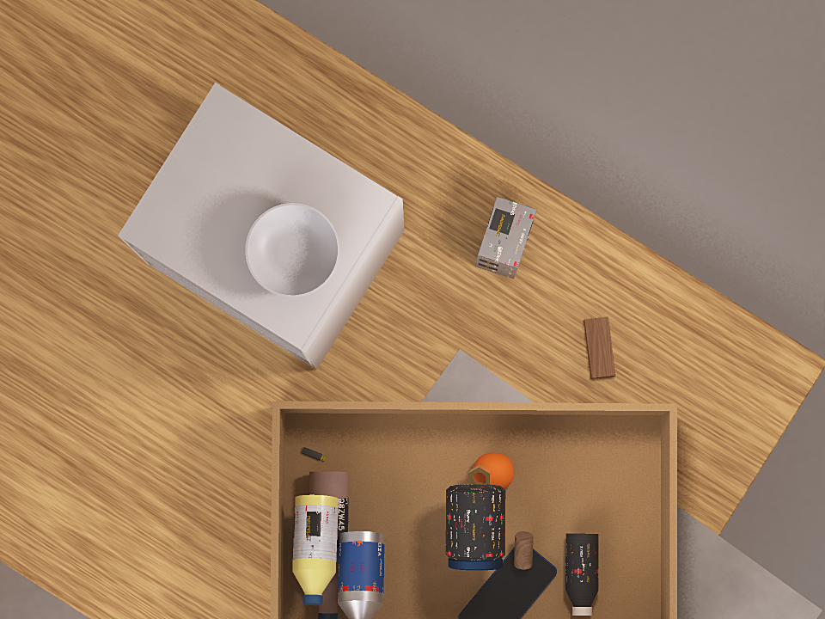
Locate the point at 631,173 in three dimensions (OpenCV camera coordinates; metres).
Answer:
(0.397, -0.247, 5.426)

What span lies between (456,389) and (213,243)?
0.590 m

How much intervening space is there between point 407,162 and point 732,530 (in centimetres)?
113.9

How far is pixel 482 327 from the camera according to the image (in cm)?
460.9

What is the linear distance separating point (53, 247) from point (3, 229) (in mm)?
84

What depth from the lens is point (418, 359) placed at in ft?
15.110

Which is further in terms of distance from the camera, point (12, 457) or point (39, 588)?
point (39, 588)

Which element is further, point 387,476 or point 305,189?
point 387,476

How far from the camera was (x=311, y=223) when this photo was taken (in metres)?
4.164

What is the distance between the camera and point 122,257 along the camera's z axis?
461.8cm

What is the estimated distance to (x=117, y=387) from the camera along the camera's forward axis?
4.604m

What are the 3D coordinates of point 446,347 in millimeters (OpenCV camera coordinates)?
(52, 59, 4607)

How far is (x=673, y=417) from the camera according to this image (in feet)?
14.521

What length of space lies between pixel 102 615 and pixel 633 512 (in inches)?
32.64

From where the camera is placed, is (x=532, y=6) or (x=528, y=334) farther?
(x=532, y=6)

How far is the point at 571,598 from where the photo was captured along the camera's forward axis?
4538 mm

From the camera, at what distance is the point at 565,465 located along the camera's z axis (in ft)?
15.052
